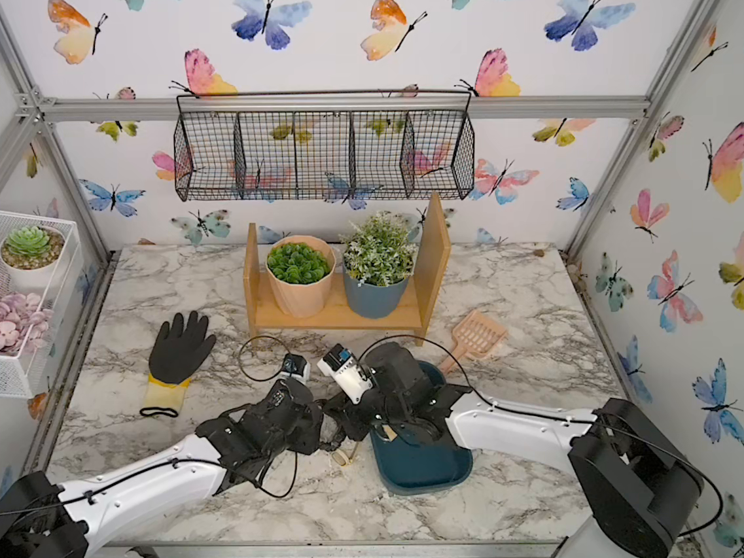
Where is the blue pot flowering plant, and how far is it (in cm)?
(378, 254), 90.2 cm
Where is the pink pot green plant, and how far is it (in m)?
(300, 269), 0.930 m
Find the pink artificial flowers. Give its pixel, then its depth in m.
(14, 322), 0.639 m
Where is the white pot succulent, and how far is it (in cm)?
(29, 256), 72.7 cm
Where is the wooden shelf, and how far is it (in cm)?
(438, 231), 85.6 cm
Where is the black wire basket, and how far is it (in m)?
(424, 146), 0.996 m
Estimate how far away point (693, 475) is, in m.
0.480
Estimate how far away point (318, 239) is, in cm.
97.5
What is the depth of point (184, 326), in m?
1.087
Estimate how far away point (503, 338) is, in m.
1.055
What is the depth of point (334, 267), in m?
0.941
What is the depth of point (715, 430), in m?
0.822
